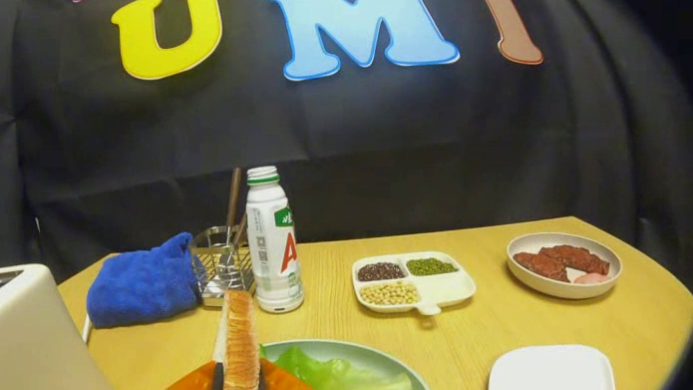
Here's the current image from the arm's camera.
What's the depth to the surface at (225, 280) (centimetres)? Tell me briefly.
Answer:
The range from the camera to the surface at (225, 280) is 41.0 centimetres.
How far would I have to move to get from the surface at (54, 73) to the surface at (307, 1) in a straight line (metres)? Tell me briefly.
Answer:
Measured in 3D, the distance from the surface at (54, 73) to the surface at (307, 1) is 0.743 metres.
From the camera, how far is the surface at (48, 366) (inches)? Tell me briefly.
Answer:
The depth of the surface at (48, 366) is 4.3 inches.
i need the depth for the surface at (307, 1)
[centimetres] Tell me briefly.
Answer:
In camera coordinates, the surface at (307, 1) has a depth of 59.0 centimetres.
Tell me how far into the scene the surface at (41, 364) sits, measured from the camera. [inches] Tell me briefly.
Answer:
The camera is separated from the surface at (41, 364) by 4.0 inches.
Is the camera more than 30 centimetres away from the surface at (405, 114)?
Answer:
yes
